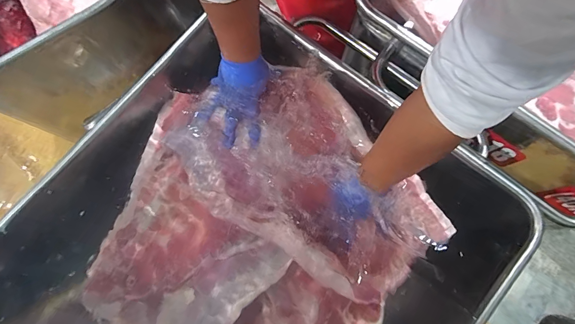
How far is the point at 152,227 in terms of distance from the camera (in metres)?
0.637

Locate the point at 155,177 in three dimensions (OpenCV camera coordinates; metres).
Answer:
(-0.254, 0.029, 0.628)

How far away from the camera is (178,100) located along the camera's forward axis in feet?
2.009

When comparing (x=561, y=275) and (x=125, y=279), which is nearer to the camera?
(x=125, y=279)

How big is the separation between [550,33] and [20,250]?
71.1 cm

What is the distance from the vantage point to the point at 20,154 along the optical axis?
48.66 inches

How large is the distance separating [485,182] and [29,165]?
58.45 inches

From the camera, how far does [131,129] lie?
1.947ft

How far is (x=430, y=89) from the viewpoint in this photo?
0.328 m

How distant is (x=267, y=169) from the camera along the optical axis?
0.537 m

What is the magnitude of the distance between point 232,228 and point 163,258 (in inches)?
5.78

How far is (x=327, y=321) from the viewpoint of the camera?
23.30 inches

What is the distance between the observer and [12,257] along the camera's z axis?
51.4 centimetres

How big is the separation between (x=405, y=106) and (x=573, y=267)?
1164mm

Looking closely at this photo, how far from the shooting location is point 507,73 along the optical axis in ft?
0.850

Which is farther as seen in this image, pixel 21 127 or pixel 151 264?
pixel 21 127

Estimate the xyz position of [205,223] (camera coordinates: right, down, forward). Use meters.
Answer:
(-0.159, 0.119, 0.629)

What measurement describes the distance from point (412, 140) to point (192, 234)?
0.454 metres

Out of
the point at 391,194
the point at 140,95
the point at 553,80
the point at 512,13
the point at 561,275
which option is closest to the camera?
the point at 512,13

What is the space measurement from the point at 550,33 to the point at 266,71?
1.381 ft

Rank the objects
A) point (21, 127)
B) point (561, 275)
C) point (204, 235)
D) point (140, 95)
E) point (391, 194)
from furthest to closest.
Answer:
1. point (21, 127)
2. point (561, 275)
3. point (204, 235)
4. point (140, 95)
5. point (391, 194)

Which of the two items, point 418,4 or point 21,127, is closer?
point 418,4

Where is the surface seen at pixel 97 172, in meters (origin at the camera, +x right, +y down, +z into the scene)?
(-0.338, 0.019, 0.578)
